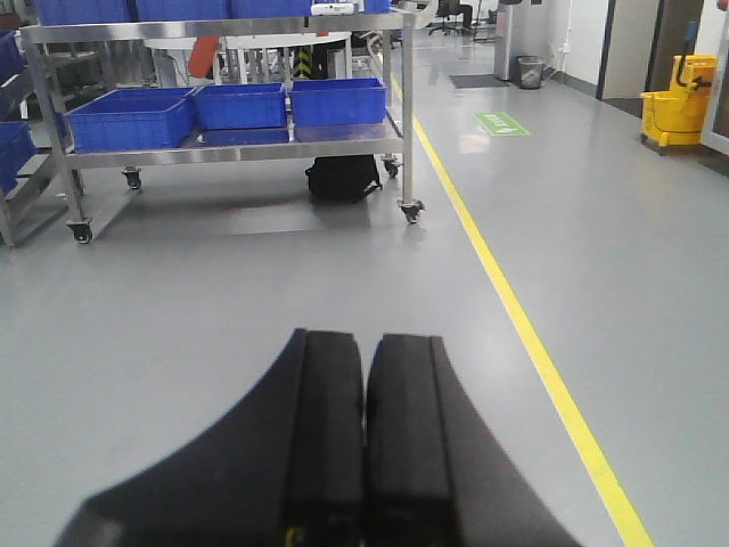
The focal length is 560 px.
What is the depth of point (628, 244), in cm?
222.1
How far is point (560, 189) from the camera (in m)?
2.789
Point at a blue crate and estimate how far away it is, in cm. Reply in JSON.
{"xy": [320, 101], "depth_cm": 259.7}
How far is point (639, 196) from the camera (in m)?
2.674
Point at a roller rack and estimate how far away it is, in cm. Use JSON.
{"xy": [388, 139], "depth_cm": 230.8}
